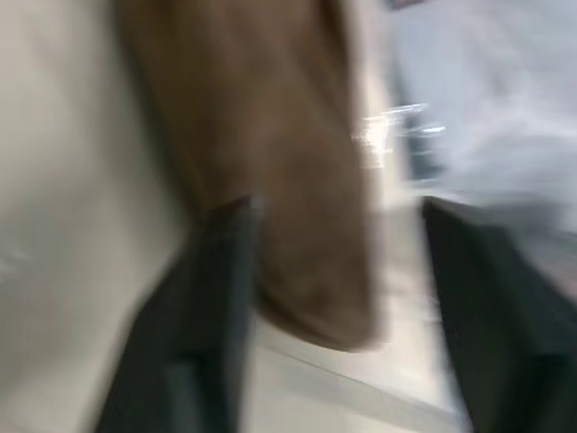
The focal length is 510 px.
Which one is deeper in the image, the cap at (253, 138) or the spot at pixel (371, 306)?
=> The spot at pixel (371, 306).
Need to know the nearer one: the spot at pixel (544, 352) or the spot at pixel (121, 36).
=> The spot at pixel (544, 352).
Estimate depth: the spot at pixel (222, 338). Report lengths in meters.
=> 0.077 meters.
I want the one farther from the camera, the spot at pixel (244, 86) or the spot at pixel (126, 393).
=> The spot at pixel (244, 86).
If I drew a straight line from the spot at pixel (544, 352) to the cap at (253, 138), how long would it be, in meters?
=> 0.118 meters.
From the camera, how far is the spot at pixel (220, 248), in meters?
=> 0.087 meters.
